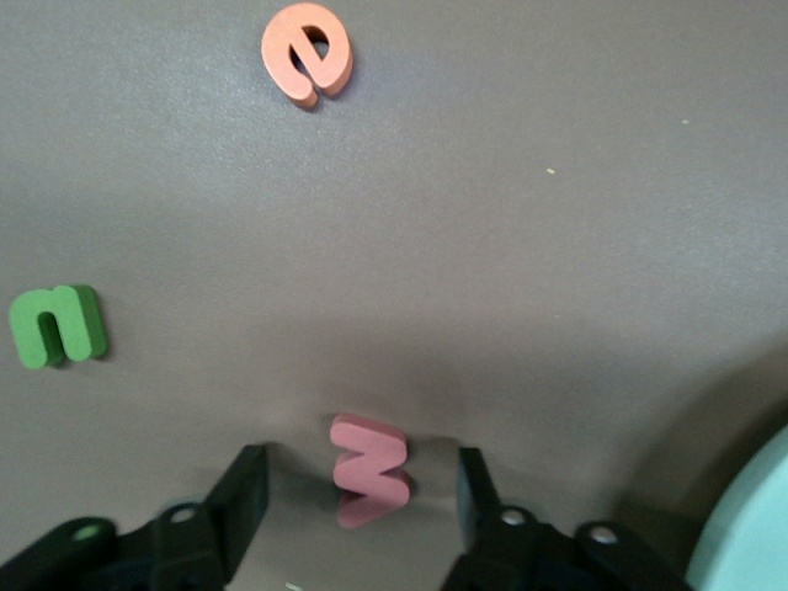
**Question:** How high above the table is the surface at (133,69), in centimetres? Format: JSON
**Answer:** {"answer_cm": 0.0}

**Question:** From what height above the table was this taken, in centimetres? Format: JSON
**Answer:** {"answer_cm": 15.1}

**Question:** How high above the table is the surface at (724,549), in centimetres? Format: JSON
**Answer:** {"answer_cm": 2.7}

